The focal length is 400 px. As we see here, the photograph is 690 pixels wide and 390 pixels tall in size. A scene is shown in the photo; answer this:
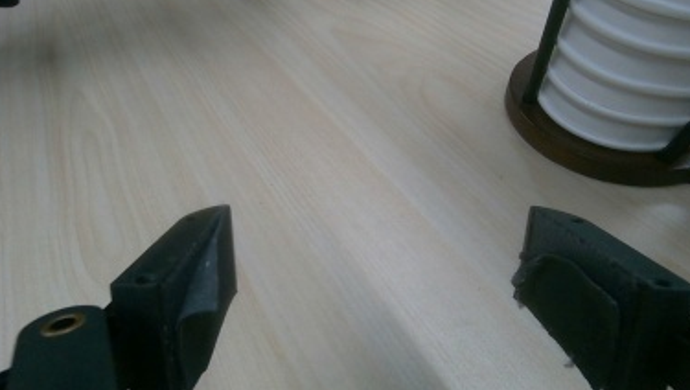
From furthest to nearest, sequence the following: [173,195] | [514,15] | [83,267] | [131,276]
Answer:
[514,15] → [173,195] → [83,267] → [131,276]

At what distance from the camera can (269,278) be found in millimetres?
168

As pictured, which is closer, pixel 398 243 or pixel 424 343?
pixel 424 343

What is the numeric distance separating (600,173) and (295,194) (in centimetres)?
14.4

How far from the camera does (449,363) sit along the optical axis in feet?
0.47

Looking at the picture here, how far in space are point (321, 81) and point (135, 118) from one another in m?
0.12

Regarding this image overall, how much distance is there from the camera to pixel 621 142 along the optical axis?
18.0 centimetres

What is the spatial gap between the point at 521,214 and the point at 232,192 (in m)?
0.14

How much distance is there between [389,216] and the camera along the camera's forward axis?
184mm

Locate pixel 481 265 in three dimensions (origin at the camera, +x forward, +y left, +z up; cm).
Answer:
(16.6, -5.6, -2.9)

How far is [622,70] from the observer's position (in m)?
0.16

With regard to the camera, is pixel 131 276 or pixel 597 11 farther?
pixel 597 11

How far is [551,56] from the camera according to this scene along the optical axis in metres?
0.19

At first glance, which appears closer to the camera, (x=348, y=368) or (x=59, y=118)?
(x=348, y=368)

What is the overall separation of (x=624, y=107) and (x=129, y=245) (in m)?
0.23

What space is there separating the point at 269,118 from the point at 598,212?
0.573 feet

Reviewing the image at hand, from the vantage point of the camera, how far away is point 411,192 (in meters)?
0.19

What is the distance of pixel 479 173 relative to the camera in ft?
0.65

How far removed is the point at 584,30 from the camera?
0.17m

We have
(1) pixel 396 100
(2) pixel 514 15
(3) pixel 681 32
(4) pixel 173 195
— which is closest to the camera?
(3) pixel 681 32

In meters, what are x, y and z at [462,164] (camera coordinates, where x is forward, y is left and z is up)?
(0.202, -0.059, 0.015)

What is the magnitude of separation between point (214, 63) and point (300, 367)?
0.21 metres

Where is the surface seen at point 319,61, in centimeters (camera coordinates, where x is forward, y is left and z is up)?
(26.8, 1.7, 8.9)
